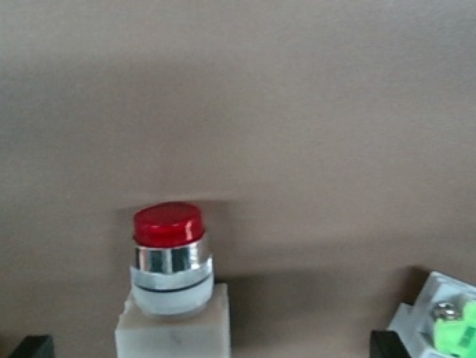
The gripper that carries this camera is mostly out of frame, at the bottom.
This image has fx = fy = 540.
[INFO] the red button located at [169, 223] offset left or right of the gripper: 0.015 m to the left.
